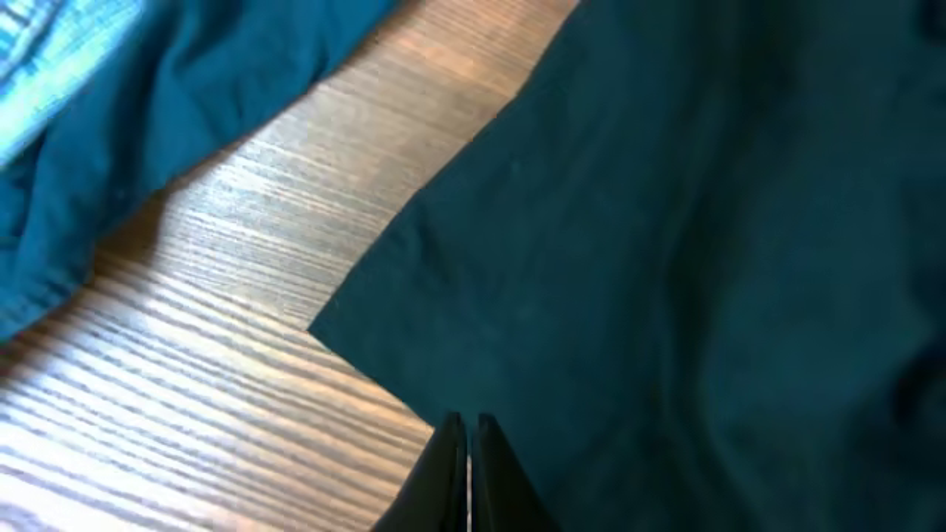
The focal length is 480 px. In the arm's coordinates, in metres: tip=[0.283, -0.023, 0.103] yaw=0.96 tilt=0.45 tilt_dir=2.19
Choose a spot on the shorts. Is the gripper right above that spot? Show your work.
Shorts: pixel (710, 266)
Spot straight below the gripper: (429, 334)
Error right in the picture ≈ 0.133 m
Error up in the picture ≈ 0.030 m
Picture right, in the arm's axes = (cos(yaw), sin(yaw)) = (cos(0.96), sin(0.96)) = (0.574, 0.819)
Picture up, in the arm's axes = (-sin(yaw), cos(yaw)) = (-0.819, 0.574)
Move = error right × picture right + error up × picture up = 0.133 × (0.574, 0.819) + 0.030 × (-0.819, 0.574) = (0.052, 0.126) m
Goal = tip + move = (0.283, -0.023) + (0.052, 0.126) = (0.335, 0.103) m
Distance to move = √(0.052² + 0.126²) = 0.136 m
Lined up (within 0.02 m)? 0.136 ≥ 0.02, so no
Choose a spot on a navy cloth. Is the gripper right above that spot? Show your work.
Navy cloth: pixel (176, 89)
Spot straight below the gripper: (429, 334)
Error right in the picture ≈ -0.091 m
Error up in the picture ≈ 0.094 m
Picture right, in the arm's axes = (cos(yaw), sin(yaw)) = (cos(0.96), sin(0.96)) = (0.574, 0.819)
Picture up, in the arm's axes = (-sin(yaw), cos(yaw)) = (-0.819, 0.574)
Move = error right × picture right + error up × picture up = -0.091 × (0.574, 0.819) + 0.094 × (-0.819, 0.574) = (-0.129, -0.021) m
Goal = tip + move = (0.283, -0.023) + (-0.129, -0.021) = (0.154, -0.044) m
Distance to move = √((-0.129)² + (-0.021)²) = 0.131 m
Lined up (within 0.02 m)? 0.131 ≥ 0.02, so no
